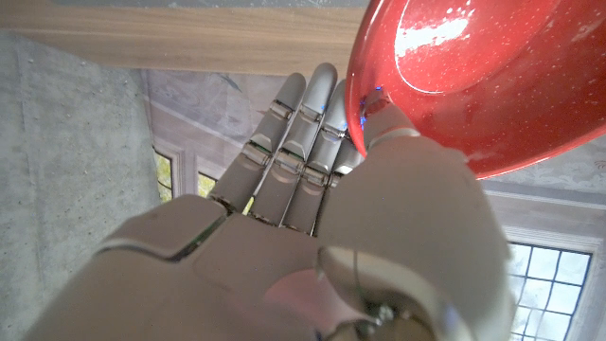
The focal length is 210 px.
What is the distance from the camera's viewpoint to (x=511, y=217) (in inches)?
17.85

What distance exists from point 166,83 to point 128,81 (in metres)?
0.12

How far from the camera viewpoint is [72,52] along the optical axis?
0.45 m

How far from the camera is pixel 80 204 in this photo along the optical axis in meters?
0.50

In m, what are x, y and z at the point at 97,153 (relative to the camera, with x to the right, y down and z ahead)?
(-0.524, -0.055, 0.525)

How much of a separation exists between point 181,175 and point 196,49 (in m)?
0.31

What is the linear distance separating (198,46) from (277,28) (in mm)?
170

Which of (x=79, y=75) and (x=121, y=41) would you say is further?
(x=79, y=75)

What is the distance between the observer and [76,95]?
18.73 inches

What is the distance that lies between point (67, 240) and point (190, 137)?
0.34 metres

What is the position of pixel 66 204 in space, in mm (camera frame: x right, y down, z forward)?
(-545, 55, 478)

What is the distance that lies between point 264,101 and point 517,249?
641mm

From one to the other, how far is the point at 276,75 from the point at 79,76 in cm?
44.5

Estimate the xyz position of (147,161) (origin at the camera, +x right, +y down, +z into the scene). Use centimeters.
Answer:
(-46.8, -4.4, 61.6)

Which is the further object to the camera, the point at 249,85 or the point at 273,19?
the point at 249,85

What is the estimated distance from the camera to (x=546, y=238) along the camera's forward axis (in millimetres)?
449

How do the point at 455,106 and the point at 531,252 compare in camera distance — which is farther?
the point at 531,252

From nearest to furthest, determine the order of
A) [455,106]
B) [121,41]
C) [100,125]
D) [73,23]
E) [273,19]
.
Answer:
1. [455,106]
2. [273,19]
3. [73,23]
4. [121,41]
5. [100,125]

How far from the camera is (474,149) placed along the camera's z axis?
14.8 centimetres

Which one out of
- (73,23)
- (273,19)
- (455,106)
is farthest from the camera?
(73,23)

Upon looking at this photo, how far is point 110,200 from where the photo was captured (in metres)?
0.56

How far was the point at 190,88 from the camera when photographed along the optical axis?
1.737 feet

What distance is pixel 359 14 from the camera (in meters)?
0.24
